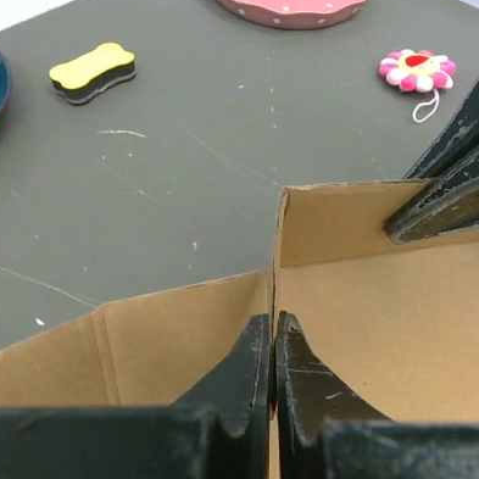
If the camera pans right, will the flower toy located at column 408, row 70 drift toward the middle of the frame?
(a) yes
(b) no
(a) yes
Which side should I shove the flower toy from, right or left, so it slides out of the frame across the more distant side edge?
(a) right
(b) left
(a) right
